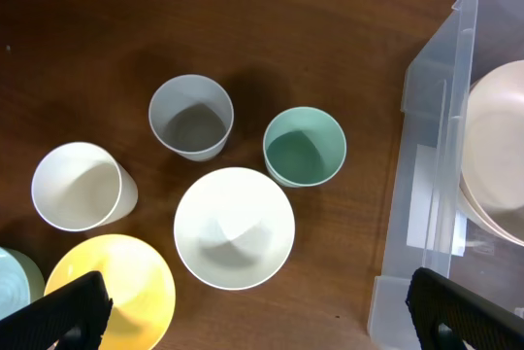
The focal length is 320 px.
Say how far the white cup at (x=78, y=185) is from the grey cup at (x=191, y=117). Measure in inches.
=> 5.6 in.
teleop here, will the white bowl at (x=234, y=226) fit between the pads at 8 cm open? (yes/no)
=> No.
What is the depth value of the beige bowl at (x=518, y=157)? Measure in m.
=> 0.393 m.
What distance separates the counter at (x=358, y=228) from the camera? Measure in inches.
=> 14.6 in.
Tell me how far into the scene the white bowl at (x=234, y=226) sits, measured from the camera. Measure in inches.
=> 14.1 in.
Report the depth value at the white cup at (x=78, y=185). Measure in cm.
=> 33.3 cm.
